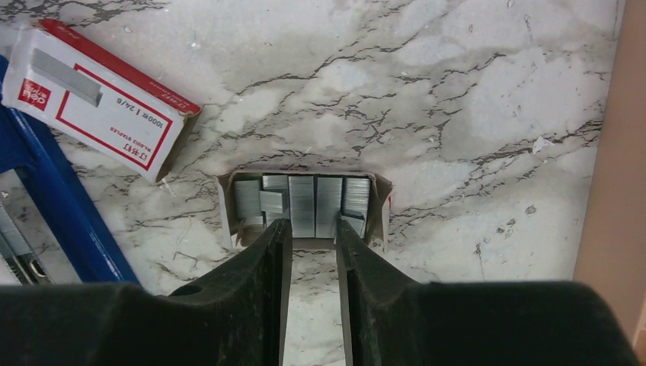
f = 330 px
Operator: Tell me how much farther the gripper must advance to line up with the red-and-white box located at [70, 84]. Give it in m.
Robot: 0.037 metres
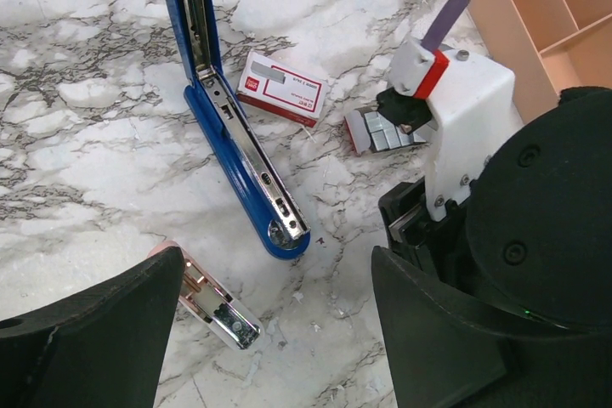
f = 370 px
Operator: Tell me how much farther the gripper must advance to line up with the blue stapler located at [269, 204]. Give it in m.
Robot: 0.088 metres
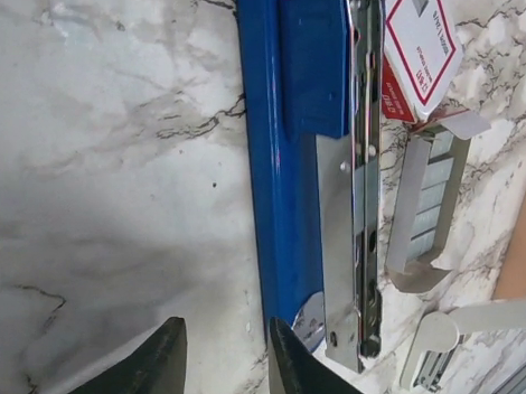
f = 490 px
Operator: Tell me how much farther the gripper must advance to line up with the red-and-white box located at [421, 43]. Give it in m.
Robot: 0.088 metres
